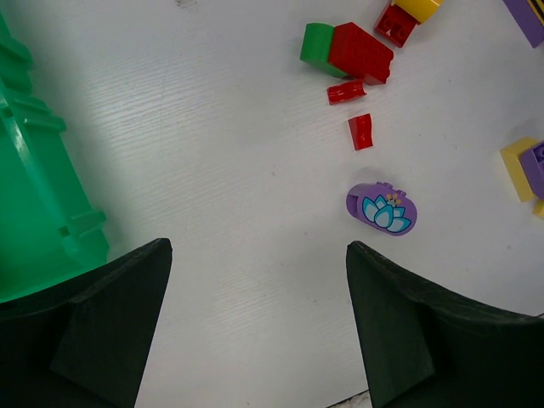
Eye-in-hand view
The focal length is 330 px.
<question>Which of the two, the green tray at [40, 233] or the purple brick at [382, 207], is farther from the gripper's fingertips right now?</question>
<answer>green tray</answer>
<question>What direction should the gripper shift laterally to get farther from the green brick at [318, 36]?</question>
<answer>left</answer>
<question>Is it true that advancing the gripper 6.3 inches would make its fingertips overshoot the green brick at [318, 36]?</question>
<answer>No.</answer>
